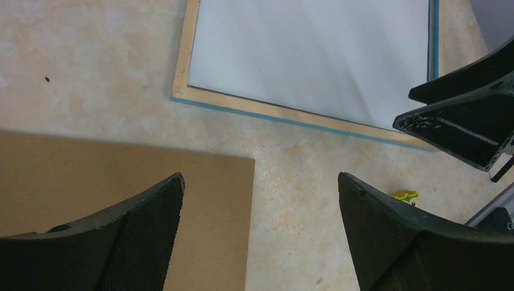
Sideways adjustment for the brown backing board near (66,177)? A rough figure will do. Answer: Left 20 cm.
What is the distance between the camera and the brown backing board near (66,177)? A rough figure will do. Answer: 27 cm.
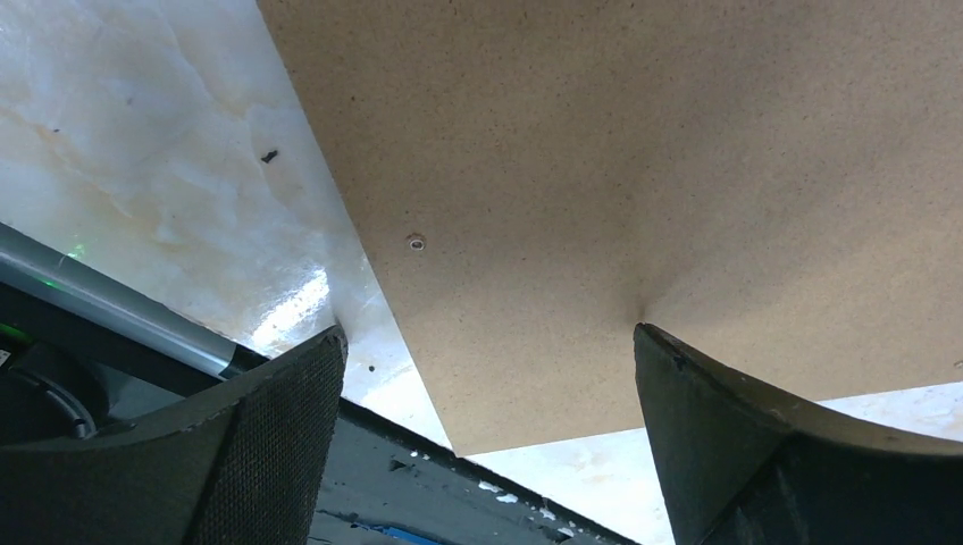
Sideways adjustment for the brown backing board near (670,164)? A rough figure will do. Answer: Right 4 cm.
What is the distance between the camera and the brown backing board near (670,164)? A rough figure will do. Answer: 12 cm.
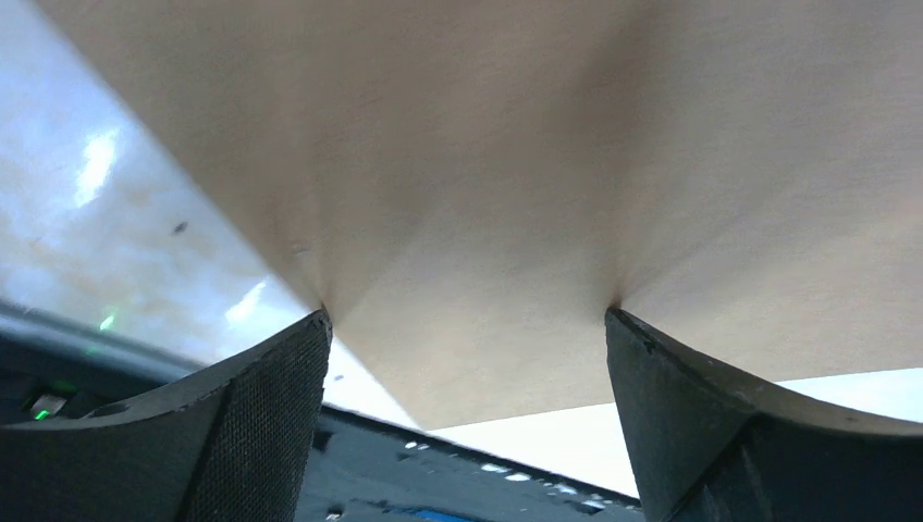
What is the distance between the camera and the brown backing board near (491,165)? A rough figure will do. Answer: 12 cm.
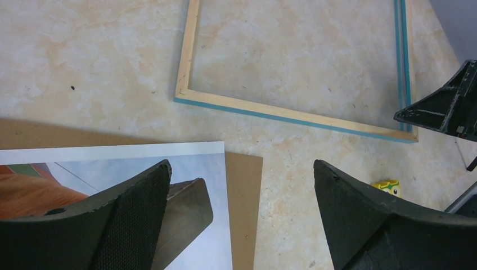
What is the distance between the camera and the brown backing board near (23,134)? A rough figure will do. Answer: 27 cm.
